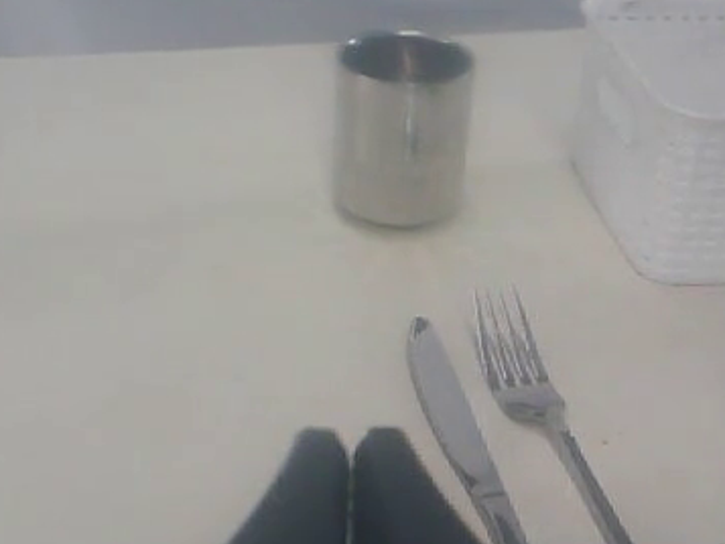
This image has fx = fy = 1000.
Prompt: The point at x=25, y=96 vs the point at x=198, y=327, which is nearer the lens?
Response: That would be the point at x=198, y=327.

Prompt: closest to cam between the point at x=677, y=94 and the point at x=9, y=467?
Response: The closer one is the point at x=9, y=467.

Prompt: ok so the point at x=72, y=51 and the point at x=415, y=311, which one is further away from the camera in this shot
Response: Probably the point at x=72, y=51.

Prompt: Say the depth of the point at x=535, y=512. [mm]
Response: About 354 mm.

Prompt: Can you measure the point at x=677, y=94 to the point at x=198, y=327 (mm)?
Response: It comes to 315 mm.

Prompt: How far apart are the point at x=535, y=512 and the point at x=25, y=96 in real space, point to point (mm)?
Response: My estimate is 434 mm.

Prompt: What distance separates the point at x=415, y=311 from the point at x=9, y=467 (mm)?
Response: Straight line: 181 mm.

